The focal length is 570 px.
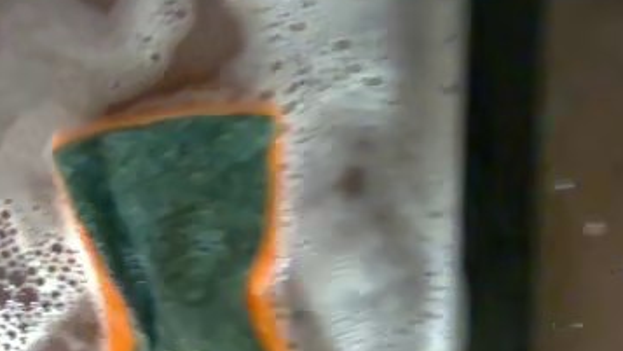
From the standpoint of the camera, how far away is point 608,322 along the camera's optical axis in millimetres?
162

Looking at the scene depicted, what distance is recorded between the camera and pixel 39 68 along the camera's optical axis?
135 mm

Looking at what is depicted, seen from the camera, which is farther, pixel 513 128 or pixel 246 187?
pixel 513 128

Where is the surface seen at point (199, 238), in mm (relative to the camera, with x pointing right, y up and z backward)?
(-25, -14, -122)

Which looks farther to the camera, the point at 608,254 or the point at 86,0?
the point at 608,254

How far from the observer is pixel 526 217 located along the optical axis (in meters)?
0.158

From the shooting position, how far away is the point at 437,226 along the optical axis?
0.479 ft

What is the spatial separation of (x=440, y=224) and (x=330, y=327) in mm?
37

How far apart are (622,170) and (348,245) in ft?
0.248

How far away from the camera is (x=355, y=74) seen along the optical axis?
0.470 ft

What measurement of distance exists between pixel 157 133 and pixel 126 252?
0.091 feet

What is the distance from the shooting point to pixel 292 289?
14.3 centimetres

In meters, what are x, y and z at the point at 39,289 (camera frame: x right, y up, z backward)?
(-0.070, -0.029, -0.135)

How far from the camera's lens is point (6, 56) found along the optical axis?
134 mm

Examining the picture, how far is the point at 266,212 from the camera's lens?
0.414 feet

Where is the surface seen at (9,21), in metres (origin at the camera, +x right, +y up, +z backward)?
(-0.075, 0.039, -0.134)

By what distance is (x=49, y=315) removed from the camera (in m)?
0.136

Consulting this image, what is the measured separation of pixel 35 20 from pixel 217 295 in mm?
82

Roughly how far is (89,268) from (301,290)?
0.054m

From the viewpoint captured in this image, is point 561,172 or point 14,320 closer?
point 14,320
